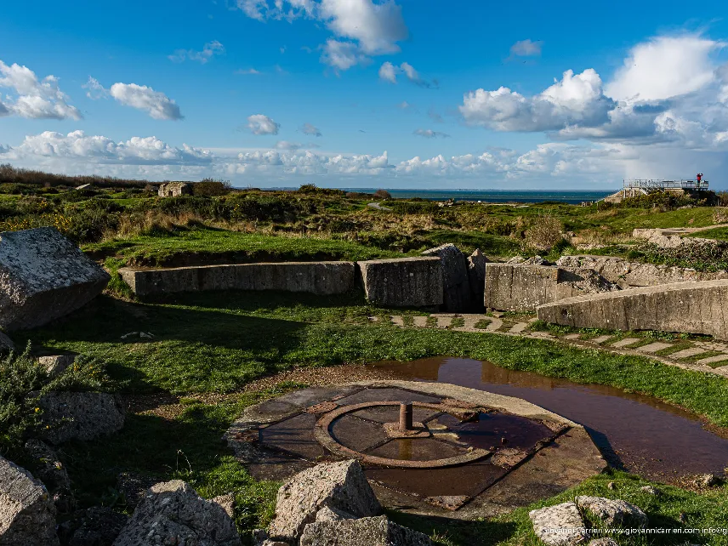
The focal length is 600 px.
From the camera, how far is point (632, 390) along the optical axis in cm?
905

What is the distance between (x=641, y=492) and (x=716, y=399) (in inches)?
156

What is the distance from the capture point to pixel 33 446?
5.33 meters

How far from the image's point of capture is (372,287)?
47.8 feet

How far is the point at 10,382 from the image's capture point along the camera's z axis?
19.2 feet

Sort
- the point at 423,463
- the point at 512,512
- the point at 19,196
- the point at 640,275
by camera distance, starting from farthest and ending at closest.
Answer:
the point at 19,196, the point at 640,275, the point at 423,463, the point at 512,512

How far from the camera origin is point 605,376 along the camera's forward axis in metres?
9.53

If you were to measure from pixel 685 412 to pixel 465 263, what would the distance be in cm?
891

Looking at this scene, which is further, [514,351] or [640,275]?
[640,275]

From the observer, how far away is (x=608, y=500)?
4621mm

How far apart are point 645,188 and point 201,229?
4641cm

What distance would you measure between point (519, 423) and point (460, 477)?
1.72m

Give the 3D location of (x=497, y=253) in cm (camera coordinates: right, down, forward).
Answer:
(454, -68, 2088)

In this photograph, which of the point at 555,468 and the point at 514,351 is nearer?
the point at 555,468

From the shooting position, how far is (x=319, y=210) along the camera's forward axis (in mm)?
36579

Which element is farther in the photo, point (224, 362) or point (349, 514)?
point (224, 362)

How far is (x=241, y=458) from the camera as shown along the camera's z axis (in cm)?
619

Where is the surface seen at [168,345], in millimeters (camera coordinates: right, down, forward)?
(-3259, 1214, 9960)

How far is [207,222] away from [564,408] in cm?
1693

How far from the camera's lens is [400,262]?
14.7 metres

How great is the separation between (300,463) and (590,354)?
252 inches

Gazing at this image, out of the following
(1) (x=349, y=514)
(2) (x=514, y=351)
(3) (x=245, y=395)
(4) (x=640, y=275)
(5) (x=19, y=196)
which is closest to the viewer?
(1) (x=349, y=514)

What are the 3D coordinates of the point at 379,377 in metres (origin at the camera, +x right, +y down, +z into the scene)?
(0.24, 1.65, 9.57)
